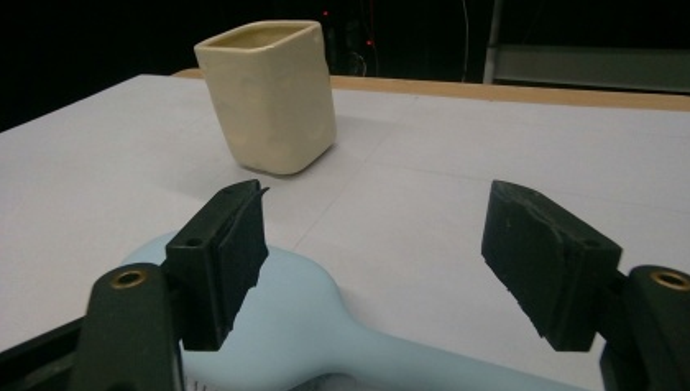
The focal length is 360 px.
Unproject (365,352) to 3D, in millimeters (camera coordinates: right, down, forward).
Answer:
(8, 62, 141)

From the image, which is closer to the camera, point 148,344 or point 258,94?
point 148,344

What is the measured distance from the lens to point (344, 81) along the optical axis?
1.721 ft

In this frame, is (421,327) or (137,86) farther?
(137,86)

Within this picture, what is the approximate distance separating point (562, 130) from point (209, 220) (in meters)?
0.326

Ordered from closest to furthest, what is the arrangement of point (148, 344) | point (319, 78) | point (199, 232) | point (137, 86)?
point (148, 344) → point (199, 232) → point (319, 78) → point (137, 86)

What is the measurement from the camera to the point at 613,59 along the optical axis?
120.5 cm

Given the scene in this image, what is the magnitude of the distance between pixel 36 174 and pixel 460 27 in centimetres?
144.1

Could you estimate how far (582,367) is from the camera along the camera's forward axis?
0.154 meters

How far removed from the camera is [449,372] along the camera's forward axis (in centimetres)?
13.1

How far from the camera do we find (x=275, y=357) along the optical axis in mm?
141

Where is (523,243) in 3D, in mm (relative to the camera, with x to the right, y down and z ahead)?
(42, 11, 84)

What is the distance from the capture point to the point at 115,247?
0.257m

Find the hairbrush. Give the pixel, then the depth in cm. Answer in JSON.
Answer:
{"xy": [280, 327], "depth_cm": 15.1}

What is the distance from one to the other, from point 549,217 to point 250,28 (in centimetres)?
28.8

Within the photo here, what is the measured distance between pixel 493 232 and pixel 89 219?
0.313m

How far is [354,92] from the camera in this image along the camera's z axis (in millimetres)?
434

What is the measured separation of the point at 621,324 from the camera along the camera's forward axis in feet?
0.212
